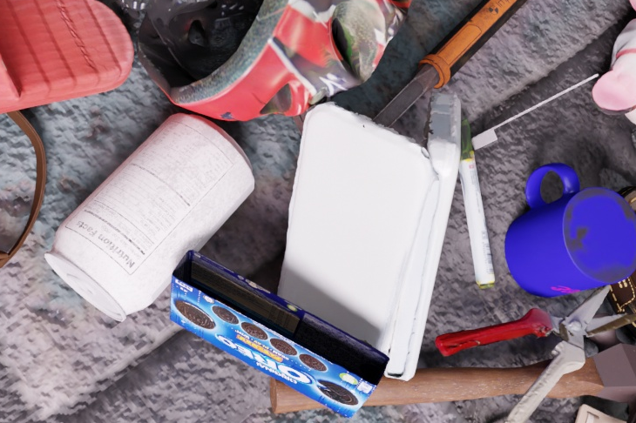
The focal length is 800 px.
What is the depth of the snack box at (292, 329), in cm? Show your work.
Endpoints: (171, 279), (375, 388)
Real size ~ 15.7 cm
Size in the image = sqrt((375 - 171)**2 + (388 - 279)**2) = 231 px
Depth = focal length * real size / size in the image = 800 * 15.7 / 231 = 54.4 cm
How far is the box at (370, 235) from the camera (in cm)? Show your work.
Endpoints: (437, 93), (389, 378)
Real size ~ 19.8 cm
Size in the image = sqrt((437 - 389)**2 + (378 - 93)**2) = 289 px
Depth = focal length * real size / size in the image = 800 * 19.8 / 289 = 54.8 cm
